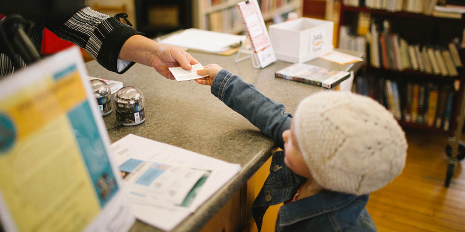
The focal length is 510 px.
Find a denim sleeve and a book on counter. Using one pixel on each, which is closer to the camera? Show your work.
Denim sleeve: pixel (252, 105), depth ≈ 113.1 cm
Book on counter: pixel (313, 75), depth ≈ 143.2 cm
Depths: 113.1 < 143.2
Closer to the camera: denim sleeve
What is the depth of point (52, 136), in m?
0.77
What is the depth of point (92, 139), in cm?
82.1
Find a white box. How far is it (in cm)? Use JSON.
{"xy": [301, 39], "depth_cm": 153.6}
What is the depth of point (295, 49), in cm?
155.9
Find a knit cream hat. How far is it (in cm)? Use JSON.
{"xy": [349, 141], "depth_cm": 88.2}
